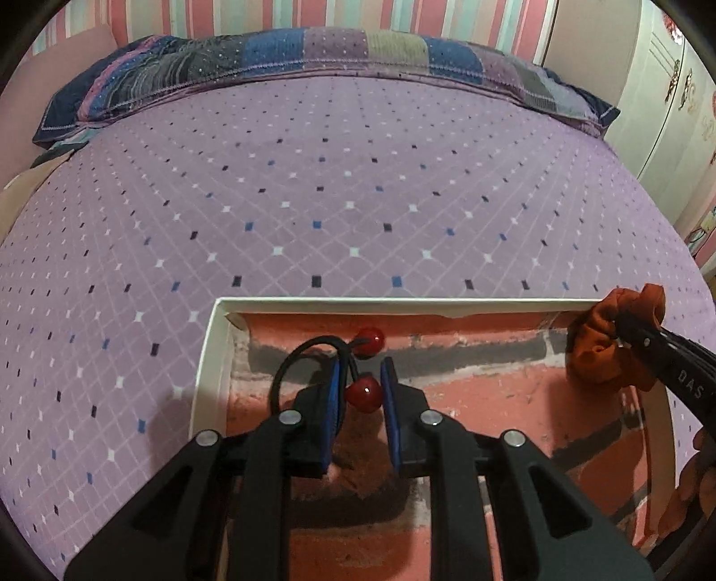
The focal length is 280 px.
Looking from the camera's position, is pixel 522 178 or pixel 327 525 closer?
pixel 327 525

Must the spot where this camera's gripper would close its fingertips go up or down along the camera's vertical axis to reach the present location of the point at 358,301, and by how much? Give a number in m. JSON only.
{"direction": "up", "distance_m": 0.031}

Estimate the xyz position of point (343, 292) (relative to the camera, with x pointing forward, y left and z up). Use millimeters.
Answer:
(171, 9, 1)

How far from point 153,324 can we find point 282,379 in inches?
4.04

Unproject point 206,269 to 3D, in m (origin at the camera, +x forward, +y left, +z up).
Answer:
(0.174, 0.108, 0.017)

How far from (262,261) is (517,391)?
18.6 cm

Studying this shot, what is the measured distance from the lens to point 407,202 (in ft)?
0.74

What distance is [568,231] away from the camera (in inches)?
9.37

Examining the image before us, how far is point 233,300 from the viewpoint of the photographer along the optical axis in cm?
12.4

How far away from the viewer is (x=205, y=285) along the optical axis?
16.7 centimetres

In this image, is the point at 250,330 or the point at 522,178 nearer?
the point at 250,330

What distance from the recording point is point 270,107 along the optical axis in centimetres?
36.9

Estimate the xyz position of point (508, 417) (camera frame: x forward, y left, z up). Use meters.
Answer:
(0.132, -0.088, -0.072)

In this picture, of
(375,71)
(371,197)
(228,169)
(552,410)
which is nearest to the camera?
(552,410)

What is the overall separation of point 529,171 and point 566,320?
0.831 ft

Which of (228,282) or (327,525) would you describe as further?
(228,282)

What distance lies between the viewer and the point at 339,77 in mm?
513

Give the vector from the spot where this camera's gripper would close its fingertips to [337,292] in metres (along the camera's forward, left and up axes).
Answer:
(0.040, 0.013, 0.036)

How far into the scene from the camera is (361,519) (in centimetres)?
9.9

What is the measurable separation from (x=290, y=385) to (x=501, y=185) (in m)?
0.29

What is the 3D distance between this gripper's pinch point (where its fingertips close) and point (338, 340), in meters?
0.02

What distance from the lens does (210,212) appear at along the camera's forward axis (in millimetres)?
209

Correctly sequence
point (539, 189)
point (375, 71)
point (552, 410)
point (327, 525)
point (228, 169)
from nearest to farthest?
1. point (327, 525)
2. point (552, 410)
3. point (228, 169)
4. point (539, 189)
5. point (375, 71)

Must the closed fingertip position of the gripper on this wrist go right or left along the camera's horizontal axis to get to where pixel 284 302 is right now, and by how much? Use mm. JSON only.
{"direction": "left", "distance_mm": 35}

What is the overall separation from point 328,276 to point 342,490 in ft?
0.42

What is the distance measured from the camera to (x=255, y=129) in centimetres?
30.9

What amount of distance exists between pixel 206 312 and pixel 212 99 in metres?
0.57
